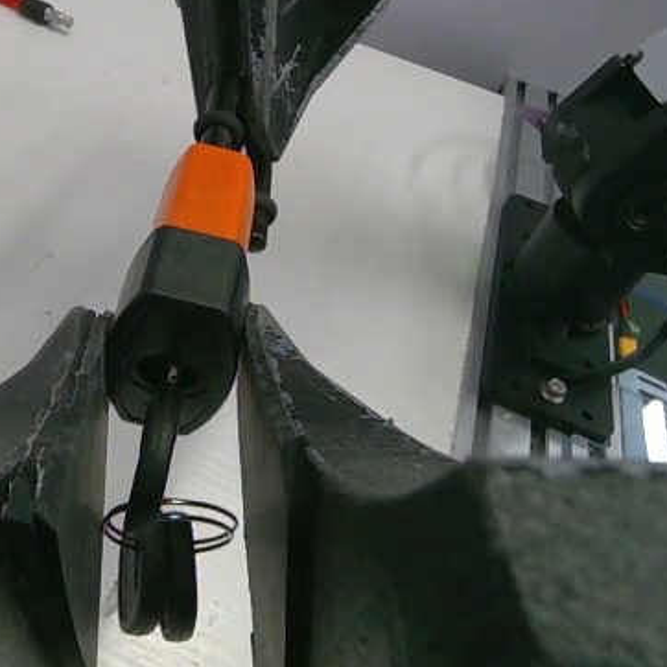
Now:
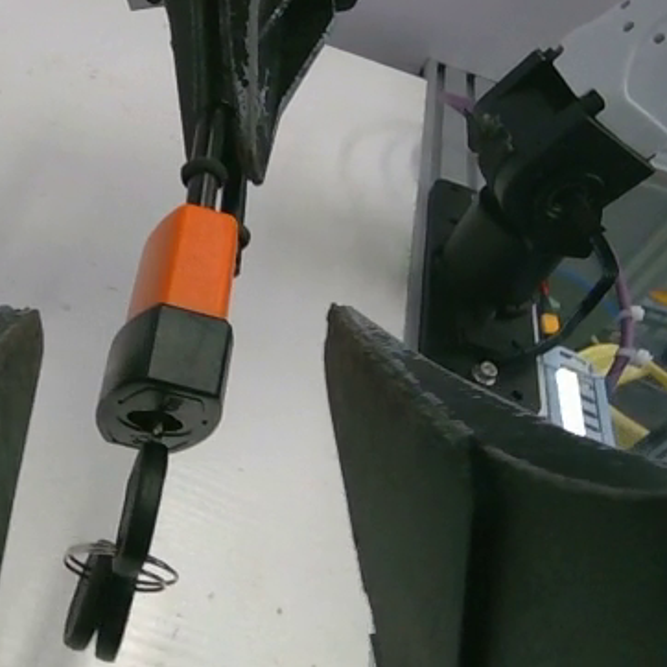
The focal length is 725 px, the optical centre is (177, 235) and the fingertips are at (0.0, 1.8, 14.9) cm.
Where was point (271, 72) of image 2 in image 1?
[305, 49]
